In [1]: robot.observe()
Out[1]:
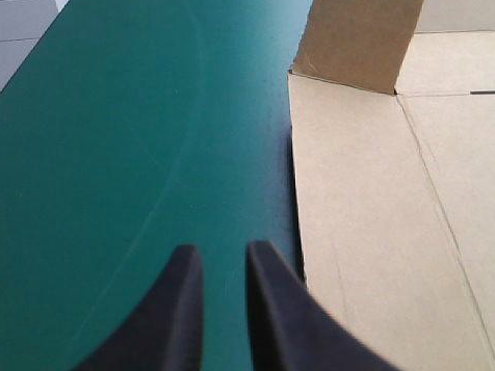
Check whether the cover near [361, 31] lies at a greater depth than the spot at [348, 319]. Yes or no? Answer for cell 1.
yes

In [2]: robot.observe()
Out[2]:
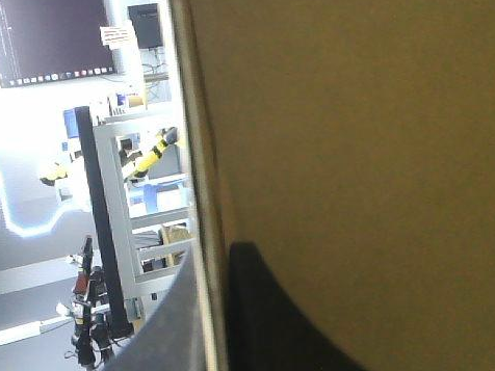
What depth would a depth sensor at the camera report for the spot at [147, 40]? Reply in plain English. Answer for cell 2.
Relative to the camera, the spot at [147, 40] sits at a depth of 518.7 centimeters.

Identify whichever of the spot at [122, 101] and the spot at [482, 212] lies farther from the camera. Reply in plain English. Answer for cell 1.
In terms of distance to the camera, between the spot at [122, 101] and the spot at [482, 212] the larger belongs to the spot at [122, 101].

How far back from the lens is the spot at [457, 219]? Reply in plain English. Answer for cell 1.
From the look of it, the spot at [457, 219] is 34.9 centimeters from the camera.

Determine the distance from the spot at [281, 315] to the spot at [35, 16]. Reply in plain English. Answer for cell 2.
The direct distance between the spot at [281, 315] and the spot at [35, 16] works out to 553.6 centimeters.

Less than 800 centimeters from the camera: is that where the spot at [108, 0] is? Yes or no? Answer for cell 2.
yes

